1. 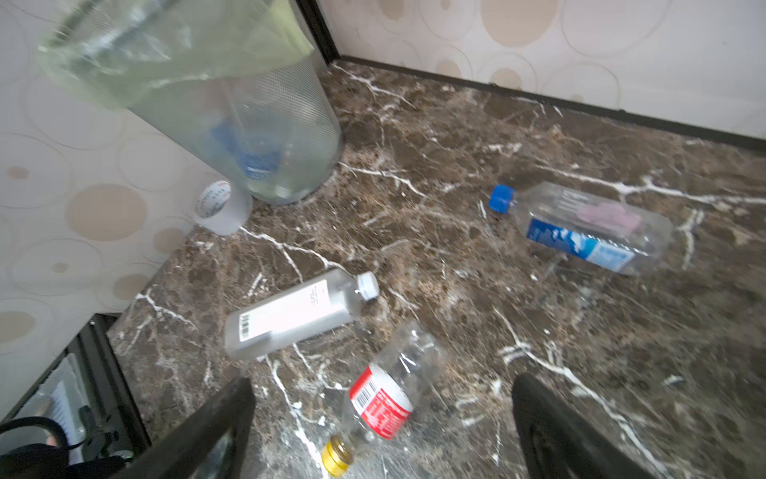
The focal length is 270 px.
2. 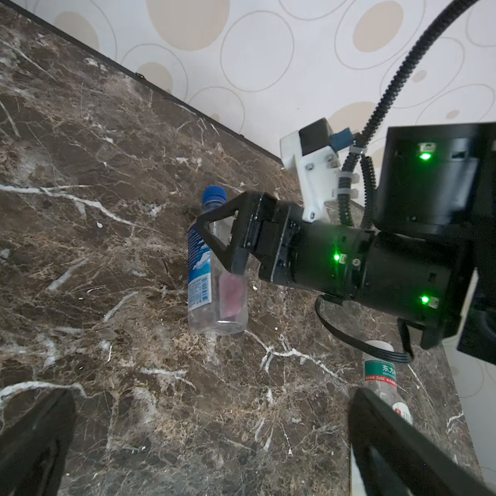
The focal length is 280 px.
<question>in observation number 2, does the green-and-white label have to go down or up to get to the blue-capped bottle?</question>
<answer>up</answer>
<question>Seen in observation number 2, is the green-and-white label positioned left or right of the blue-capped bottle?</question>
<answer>right</answer>
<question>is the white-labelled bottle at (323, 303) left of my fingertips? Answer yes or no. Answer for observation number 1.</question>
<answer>Yes</answer>
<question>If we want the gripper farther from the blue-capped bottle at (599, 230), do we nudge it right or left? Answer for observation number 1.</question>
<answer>left</answer>
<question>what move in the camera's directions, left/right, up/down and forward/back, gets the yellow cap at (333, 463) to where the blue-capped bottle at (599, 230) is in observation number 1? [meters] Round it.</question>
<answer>right by 0.26, then up by 0.21, then forward by 0.00</answer>
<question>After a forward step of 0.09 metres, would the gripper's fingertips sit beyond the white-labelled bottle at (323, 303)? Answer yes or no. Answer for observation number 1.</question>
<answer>No</answer>
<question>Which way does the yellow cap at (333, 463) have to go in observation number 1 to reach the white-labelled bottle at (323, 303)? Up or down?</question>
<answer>up</answer>
